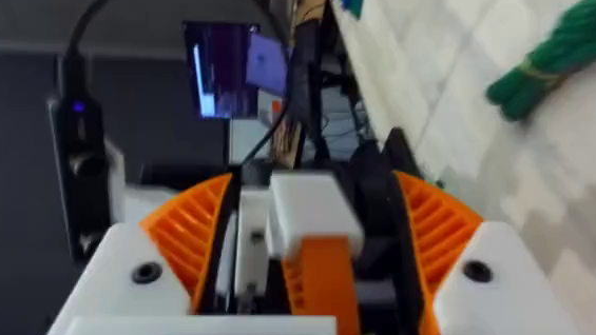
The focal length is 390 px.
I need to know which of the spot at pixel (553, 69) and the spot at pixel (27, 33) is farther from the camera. Probably the spot at pixel (27, 33).
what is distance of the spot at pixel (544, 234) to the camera Estimated at 25 cm.
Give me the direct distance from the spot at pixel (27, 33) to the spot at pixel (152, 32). My estimate is 100 cm.
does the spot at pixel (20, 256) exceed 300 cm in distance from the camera no
